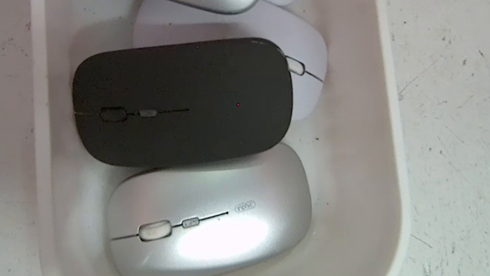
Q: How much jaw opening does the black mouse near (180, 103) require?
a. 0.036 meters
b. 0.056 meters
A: b
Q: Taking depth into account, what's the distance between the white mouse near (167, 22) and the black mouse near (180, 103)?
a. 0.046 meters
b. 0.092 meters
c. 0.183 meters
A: a
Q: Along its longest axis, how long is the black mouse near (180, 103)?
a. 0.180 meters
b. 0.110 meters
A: b
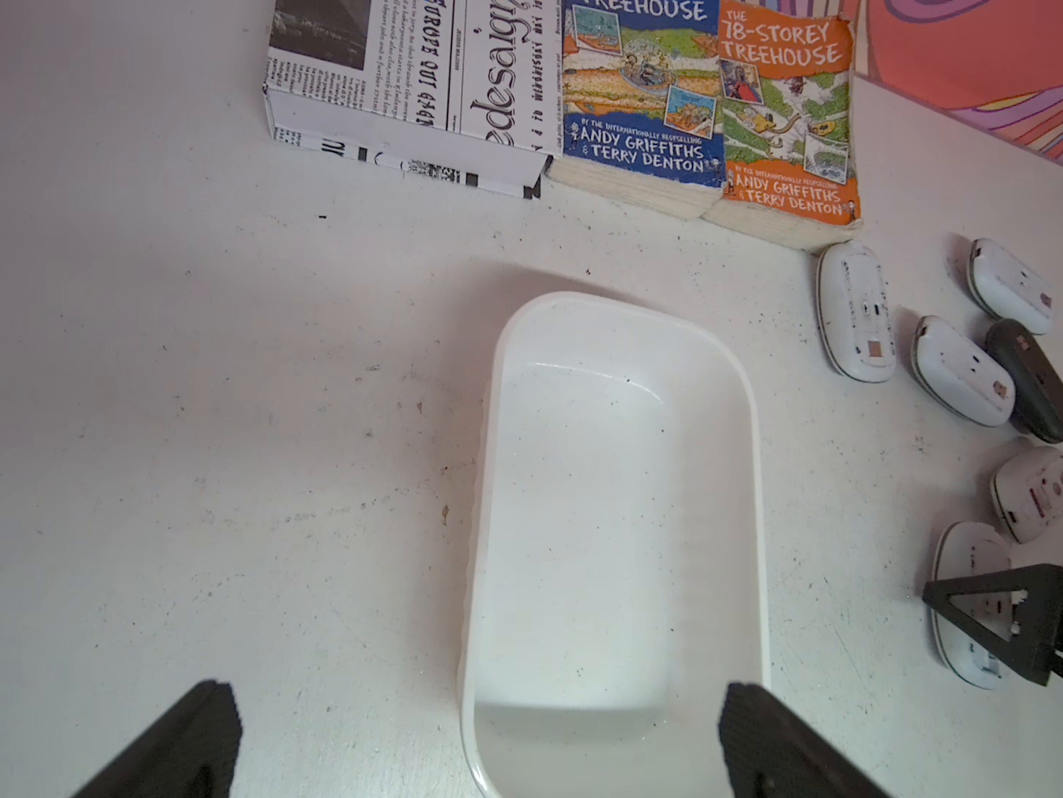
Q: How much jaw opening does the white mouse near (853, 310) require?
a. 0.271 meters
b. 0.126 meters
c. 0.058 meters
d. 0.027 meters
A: c
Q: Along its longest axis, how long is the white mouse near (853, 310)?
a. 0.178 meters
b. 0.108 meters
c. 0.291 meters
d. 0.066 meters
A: b
